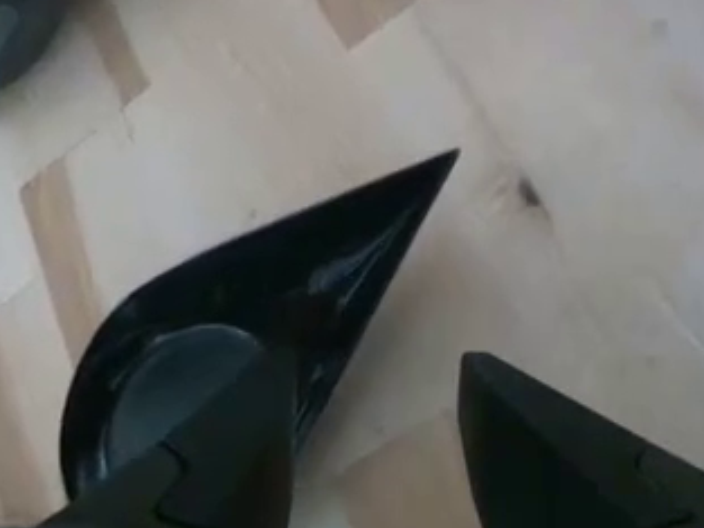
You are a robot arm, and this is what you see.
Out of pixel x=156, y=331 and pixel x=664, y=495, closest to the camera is pixel x=664, y=495.
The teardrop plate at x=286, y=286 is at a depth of 12.3 cm.
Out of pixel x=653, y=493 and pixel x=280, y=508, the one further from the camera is pixel x=280, y=508.
